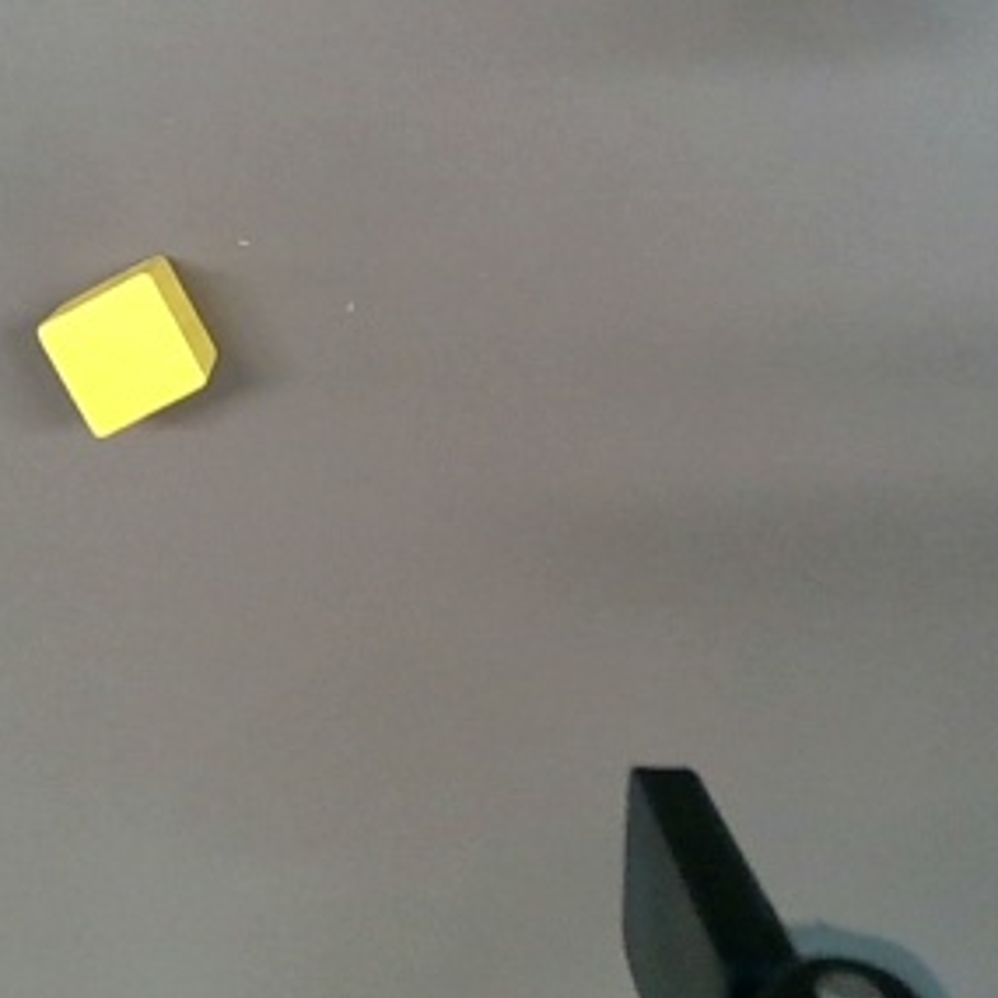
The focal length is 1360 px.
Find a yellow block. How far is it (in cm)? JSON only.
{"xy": [131, 348], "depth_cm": 50.9}
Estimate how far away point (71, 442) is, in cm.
57.0
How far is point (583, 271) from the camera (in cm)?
55.6
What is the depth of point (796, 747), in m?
0.594
